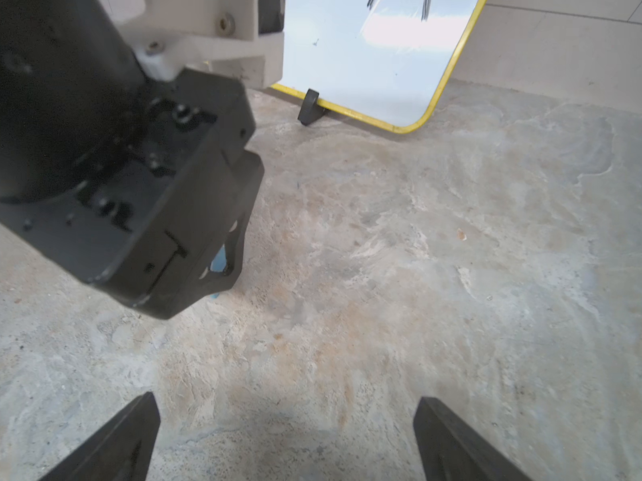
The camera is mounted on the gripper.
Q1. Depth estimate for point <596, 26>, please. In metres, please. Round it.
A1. 0.40 m

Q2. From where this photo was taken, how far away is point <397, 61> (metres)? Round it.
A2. 0.28 m

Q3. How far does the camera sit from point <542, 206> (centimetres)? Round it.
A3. 27 cm

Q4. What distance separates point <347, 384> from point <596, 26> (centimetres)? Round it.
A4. 52 cm

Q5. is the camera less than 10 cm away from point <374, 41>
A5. no

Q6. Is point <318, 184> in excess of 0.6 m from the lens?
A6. no

